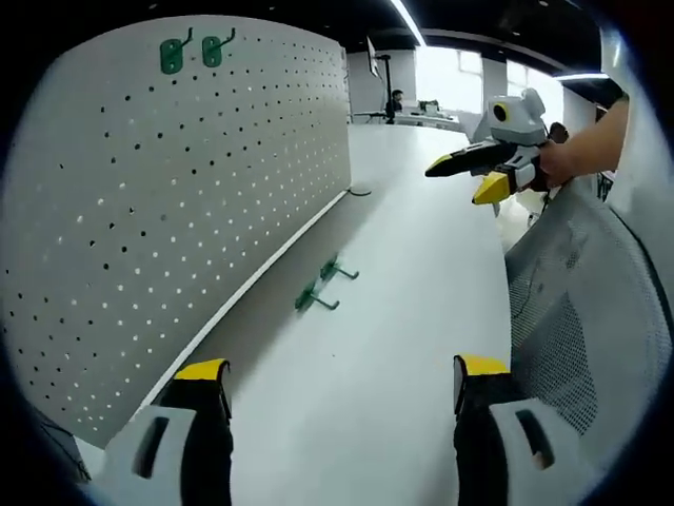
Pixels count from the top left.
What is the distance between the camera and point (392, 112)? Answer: 179.0 centimeters
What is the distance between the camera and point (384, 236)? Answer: 37.1 centimeters
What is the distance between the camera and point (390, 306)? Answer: 26.1 centimeters
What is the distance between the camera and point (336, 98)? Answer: 37.3 centimeters
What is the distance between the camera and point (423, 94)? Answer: 390.6 centimeters
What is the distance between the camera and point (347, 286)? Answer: 29.2 centimeters
